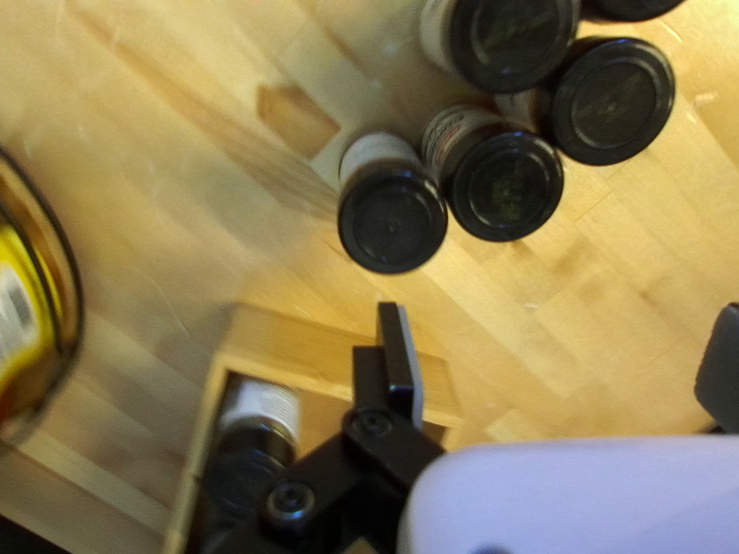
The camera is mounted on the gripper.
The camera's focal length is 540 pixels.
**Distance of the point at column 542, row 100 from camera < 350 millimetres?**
yep

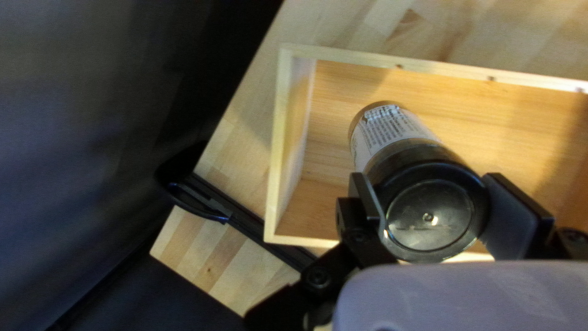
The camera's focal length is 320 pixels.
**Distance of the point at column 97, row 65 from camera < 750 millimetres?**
yep

